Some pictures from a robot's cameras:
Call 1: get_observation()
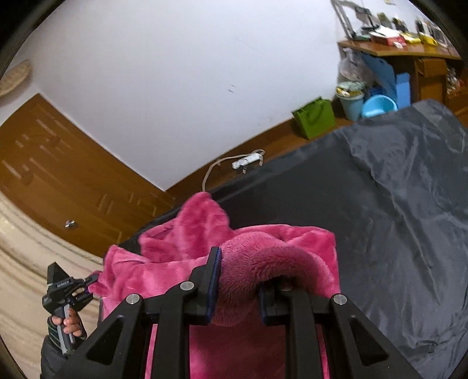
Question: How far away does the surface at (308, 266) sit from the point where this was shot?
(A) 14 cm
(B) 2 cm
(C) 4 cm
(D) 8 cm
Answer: (D)

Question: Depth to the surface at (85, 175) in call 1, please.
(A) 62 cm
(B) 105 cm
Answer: (B)

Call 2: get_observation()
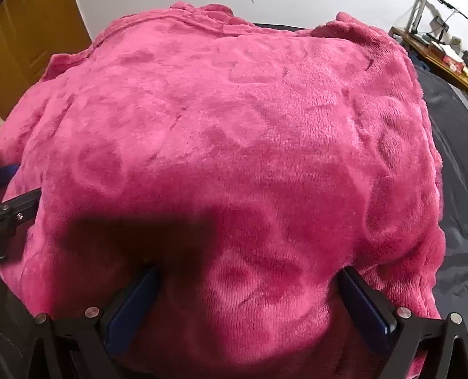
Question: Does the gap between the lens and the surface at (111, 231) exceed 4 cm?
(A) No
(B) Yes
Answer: (B)

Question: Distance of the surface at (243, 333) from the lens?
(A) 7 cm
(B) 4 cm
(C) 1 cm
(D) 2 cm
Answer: (A)

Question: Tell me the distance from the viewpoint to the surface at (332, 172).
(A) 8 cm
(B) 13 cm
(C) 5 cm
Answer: (A)

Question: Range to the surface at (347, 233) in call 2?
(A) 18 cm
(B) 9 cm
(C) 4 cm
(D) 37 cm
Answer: (B)

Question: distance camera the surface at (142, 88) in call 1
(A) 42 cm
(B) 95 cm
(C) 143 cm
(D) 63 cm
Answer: (B)

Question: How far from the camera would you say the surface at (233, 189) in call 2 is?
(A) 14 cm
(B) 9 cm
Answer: (B)

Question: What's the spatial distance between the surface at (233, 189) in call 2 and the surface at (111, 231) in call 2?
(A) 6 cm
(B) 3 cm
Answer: (A)

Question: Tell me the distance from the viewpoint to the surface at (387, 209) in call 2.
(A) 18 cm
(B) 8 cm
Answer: (B)

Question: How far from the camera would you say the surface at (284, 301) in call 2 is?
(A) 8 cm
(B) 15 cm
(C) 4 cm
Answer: (A)

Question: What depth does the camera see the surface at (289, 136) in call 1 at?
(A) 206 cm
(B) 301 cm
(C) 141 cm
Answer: (C)

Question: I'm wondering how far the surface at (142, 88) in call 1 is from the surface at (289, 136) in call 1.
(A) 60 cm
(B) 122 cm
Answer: (B)

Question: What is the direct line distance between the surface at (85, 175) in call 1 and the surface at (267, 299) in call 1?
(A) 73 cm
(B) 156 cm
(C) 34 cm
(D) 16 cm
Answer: (B)

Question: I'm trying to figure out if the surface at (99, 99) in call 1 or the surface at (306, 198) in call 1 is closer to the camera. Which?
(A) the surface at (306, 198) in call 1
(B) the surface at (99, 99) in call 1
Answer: (A)

